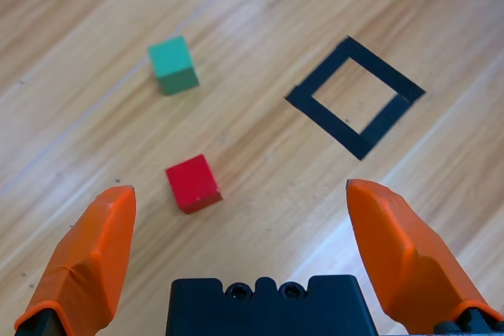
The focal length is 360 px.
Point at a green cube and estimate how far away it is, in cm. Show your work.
Pixel: (170, 58)
Edge pixels: (165, 40), (180, 91)
Apparent size = sqrt((180 - 165)^2 + (91 - 40)^2) = 53 px
Real size: about 5.4 cm
Distance = focal length * real size / apparent size = 360 * 5.4 / 53 = 36.7 cm
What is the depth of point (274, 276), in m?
0.336
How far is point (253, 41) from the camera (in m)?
0.405
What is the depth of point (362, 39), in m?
0.388
